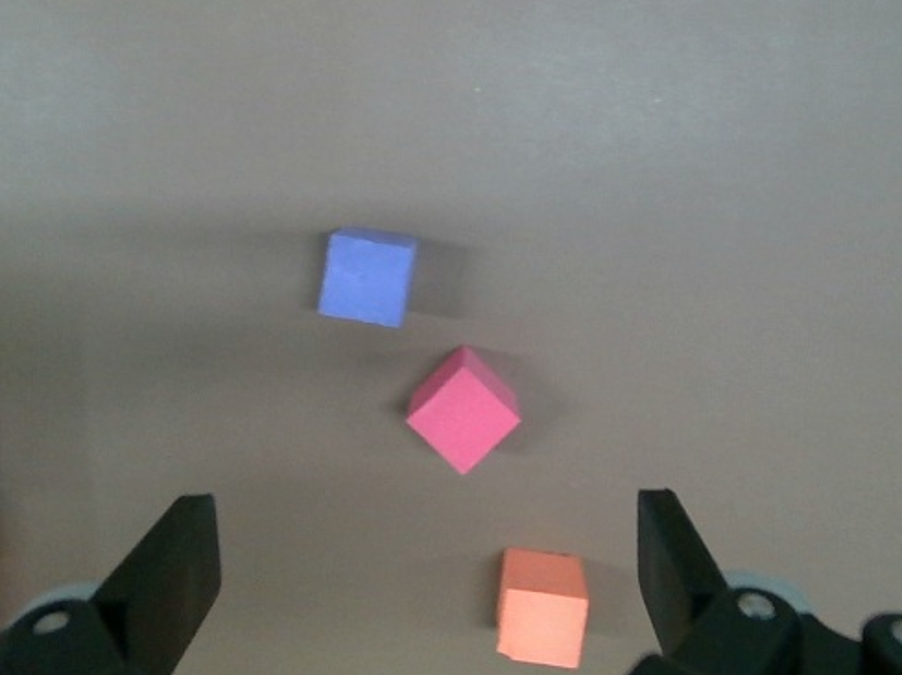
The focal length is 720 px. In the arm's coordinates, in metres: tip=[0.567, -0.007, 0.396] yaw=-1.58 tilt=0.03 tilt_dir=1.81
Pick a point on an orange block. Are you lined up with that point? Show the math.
Orange block: at (543, 587)
Going straight down, the gripper lands at: (473, 254)
Error right in the image ≈ 0.053 m
Error up in the image ≈ -0.255 m
Image right, in the arm's axes = (cos(yaw), sin(yaw)) = (cos(-1.58), sin(-1.58)) = (-0.009, -1.000)
Image up, in the arm's axes = (-sin(yaw), cos(yaw)) = (1.000, -0.009)
Move = error right × image right + error up × image up = 0.053 × (-0.009, -1.000) + (-0.255) × (1.000, -0.009) = (-0.255, -0.051) m
Target = tip + move = (0.567, -0.007) + (-0.255, -0.051) = (0.312, -0.058) m
Length of the move = √((-0.255)² + (-0.051)²) = 0.260 m
Lined up (within 0.02 m)? 0.260 ≥ 0.02, so no
